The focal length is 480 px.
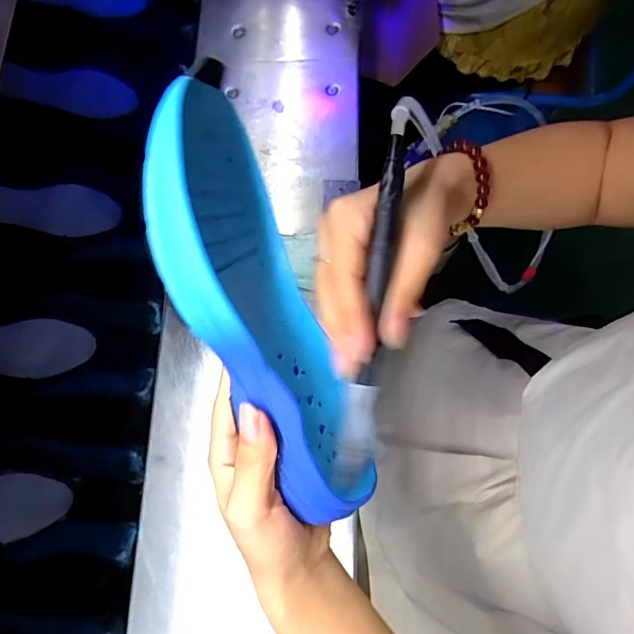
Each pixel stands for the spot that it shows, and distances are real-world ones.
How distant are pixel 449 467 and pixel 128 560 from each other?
382 millimetres

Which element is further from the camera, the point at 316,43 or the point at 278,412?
the point at 316,43

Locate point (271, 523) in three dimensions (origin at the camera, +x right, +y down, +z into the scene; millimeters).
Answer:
(-23, 103, 237)

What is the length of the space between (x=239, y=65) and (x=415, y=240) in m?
0.561

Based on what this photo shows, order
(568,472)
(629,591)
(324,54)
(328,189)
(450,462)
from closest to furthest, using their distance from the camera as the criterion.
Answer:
(629,591)
(568,472)
(450,462)
(328,189)
(324,54)

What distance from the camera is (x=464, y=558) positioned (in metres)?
0.422

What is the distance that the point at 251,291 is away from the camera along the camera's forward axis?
0.265 meters

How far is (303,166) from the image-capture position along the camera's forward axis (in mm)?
631

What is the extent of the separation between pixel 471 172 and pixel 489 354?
0.773 feet

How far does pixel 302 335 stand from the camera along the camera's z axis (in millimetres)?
290

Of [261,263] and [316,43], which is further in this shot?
[316,43]

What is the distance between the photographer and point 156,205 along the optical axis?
0.215m

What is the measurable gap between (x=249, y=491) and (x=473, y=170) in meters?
0.228

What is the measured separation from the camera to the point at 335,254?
9.39 inches

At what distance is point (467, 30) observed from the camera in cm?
80.2

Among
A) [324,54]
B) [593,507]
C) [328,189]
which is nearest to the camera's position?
[593,507]

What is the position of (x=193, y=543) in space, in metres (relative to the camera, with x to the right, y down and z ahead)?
(-0.131, 0.241, 0.509)

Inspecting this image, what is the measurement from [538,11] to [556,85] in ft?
0.895

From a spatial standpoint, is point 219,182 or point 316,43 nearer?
point 219,182

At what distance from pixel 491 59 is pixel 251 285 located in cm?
77.6

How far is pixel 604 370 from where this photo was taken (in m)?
0.267

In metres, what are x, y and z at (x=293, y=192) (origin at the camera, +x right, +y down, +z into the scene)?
(-0.030, -0.161, 0.619)

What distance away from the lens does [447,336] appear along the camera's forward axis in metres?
0.559
